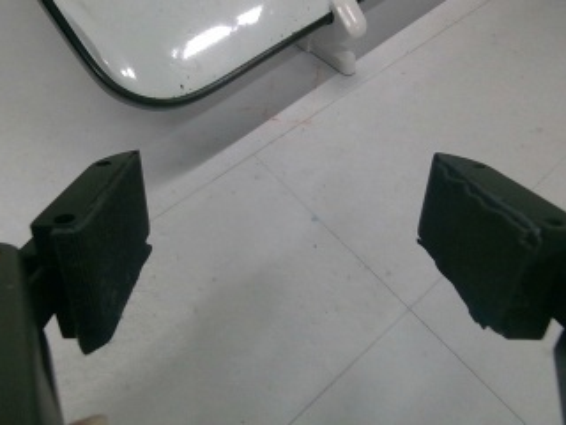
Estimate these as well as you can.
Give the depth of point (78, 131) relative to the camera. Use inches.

Approx. 7.2 inches

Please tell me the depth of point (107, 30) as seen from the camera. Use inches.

Approx. 5.4 inches

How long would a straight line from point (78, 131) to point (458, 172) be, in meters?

Approx. 0.170 meters

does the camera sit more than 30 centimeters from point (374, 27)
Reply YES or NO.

NO

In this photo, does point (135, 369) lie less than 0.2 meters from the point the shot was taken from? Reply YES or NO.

YES

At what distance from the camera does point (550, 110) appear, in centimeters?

Approx. 19.8 centimeters

